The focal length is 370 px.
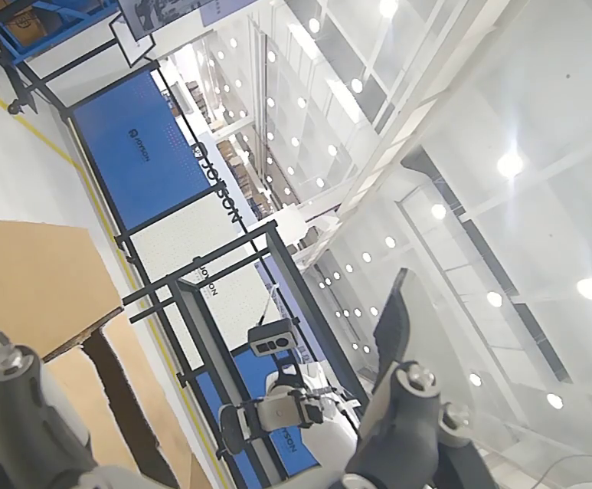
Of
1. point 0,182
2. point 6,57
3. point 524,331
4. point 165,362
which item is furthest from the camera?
point 524,331

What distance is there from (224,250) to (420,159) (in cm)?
650.4

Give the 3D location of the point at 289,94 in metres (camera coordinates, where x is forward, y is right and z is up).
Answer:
(6.812, -0.112, 2.712)

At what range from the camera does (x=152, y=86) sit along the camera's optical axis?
3.528 metres

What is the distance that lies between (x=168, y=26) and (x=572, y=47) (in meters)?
5.528

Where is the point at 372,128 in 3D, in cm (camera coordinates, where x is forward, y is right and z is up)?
(668.6, 128.7, 198.3)

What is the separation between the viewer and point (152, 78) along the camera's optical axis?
3.544 m

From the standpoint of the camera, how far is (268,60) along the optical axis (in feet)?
21.706

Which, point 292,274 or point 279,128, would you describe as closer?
point 292,274

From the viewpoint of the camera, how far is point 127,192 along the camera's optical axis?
331.7 centimetres

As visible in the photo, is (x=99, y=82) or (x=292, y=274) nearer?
(x=292, y=274)

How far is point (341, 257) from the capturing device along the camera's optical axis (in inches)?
284.09

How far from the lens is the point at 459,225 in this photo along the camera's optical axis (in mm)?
6882

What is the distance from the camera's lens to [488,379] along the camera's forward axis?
6.905m

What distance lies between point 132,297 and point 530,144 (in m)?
6.426

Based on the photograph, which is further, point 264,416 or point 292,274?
point 292,274

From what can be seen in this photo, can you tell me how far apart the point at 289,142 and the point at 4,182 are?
18.330ft

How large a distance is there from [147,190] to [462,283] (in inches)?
216.30

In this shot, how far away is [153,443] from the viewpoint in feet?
1.252

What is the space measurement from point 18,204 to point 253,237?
1.622 meters

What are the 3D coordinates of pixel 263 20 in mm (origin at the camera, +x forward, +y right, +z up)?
(6264, -529, 3798)

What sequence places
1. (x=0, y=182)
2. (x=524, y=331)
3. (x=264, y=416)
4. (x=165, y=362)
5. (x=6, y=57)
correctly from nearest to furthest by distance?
(x=264, y=416) → (x=0, y=182) → (x=6, y=57) → (x=165, y=362) → (x=524, y=331)

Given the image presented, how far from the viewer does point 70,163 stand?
2987mm
